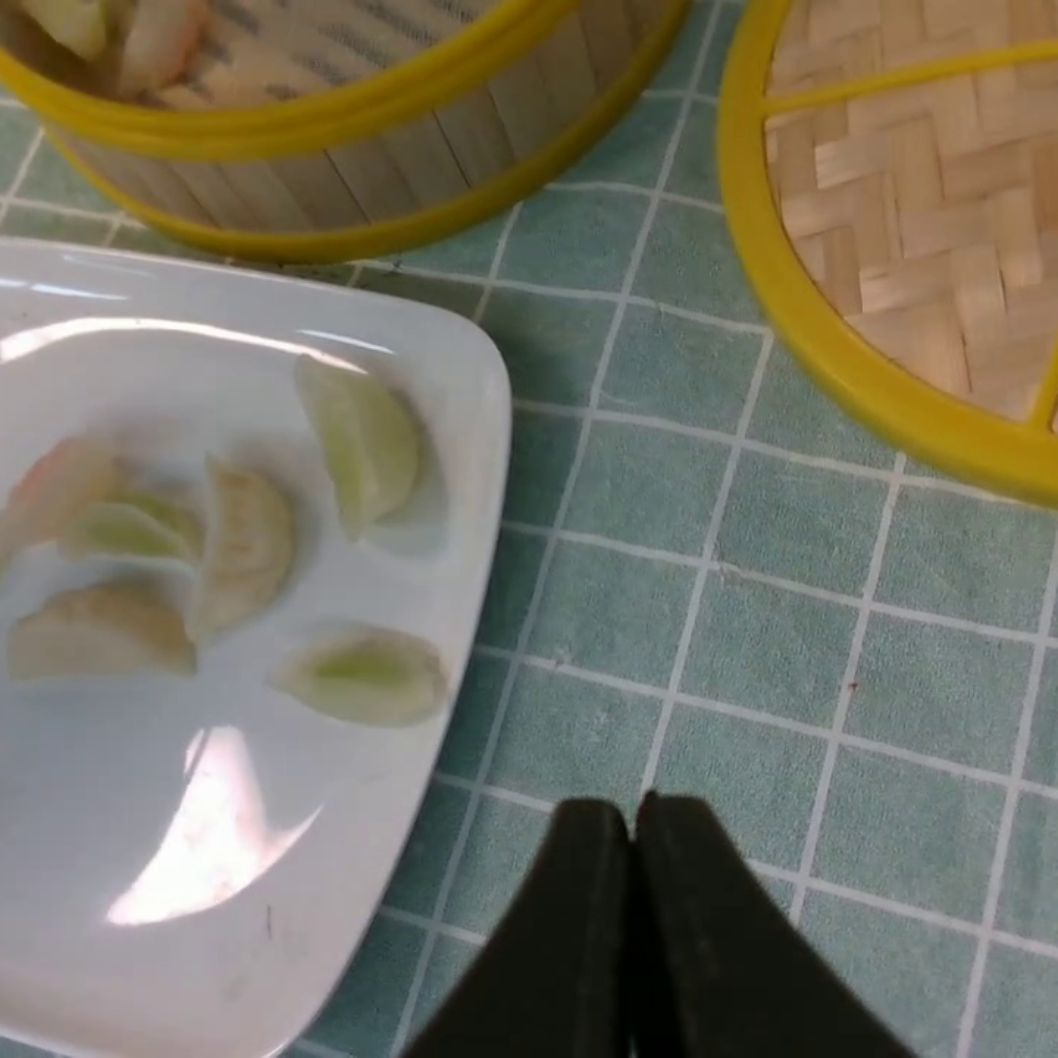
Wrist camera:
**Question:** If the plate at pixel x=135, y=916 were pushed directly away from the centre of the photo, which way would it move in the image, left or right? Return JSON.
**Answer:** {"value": "left"}

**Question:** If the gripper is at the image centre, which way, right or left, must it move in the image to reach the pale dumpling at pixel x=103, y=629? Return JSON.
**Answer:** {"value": "left"}

